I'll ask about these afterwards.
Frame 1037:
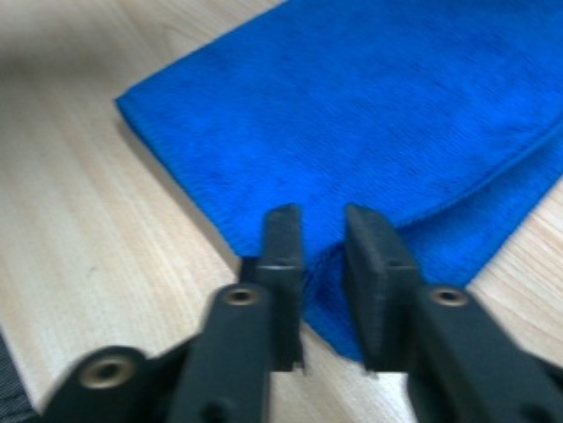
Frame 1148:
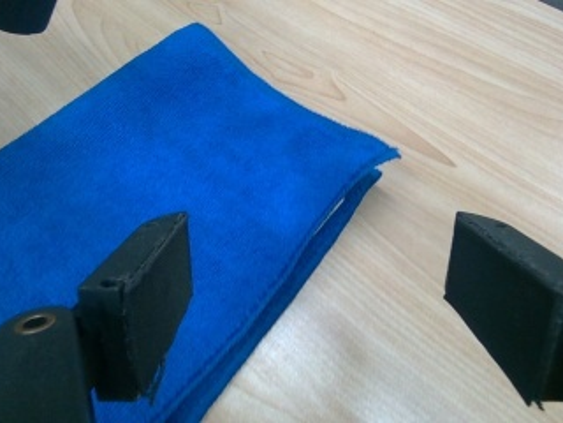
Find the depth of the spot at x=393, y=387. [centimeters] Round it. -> around 15cm
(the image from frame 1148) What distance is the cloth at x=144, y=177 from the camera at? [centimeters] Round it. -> around 19cm
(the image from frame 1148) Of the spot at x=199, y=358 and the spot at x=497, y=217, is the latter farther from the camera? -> yes
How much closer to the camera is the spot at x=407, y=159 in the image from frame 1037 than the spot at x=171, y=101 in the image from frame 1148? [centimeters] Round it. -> 5cm
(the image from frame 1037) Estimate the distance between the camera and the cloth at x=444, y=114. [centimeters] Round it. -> around 16cm
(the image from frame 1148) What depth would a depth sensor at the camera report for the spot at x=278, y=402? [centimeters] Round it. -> around 14cm
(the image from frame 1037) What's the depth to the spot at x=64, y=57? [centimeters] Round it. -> around 20cm
